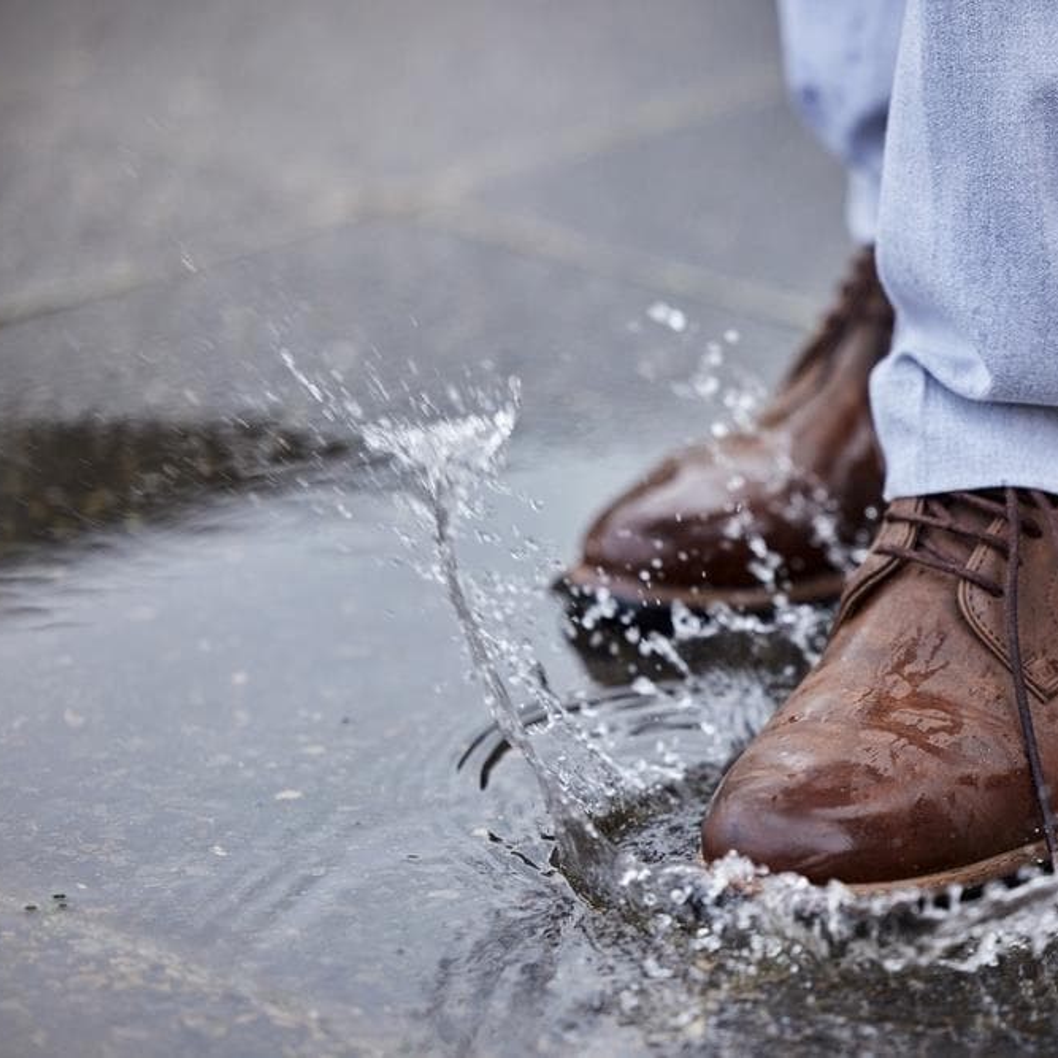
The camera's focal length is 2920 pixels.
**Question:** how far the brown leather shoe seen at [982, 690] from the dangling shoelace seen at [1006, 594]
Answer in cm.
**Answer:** 3.9 cm

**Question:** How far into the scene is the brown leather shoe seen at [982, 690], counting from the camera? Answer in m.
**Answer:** 1.112 m

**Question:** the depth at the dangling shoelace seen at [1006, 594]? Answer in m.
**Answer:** 1.120 m

